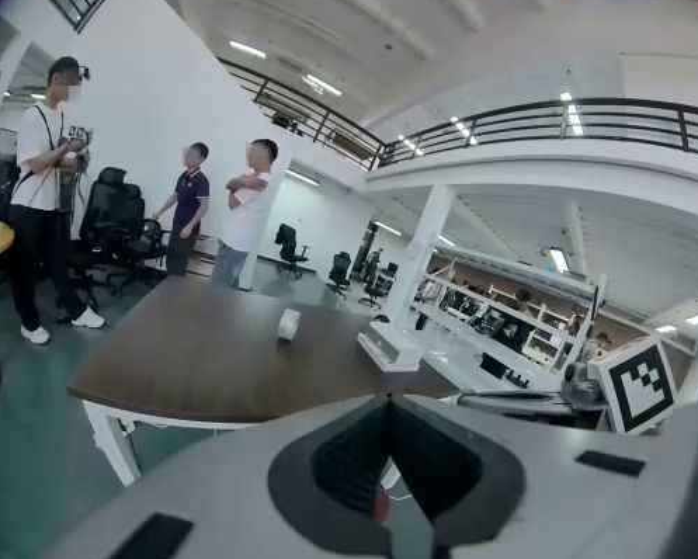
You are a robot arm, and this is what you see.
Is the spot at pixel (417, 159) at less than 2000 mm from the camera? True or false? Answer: False
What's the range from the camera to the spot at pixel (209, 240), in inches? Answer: Estimated at 94.8 in.
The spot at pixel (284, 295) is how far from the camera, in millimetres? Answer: 3672 mm from the camera.
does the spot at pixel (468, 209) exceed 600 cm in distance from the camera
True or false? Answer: False
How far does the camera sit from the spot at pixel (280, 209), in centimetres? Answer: Roughly 534.5 cm.
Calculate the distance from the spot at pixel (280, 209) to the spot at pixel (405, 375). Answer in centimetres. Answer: It comes to 544.4 cm.
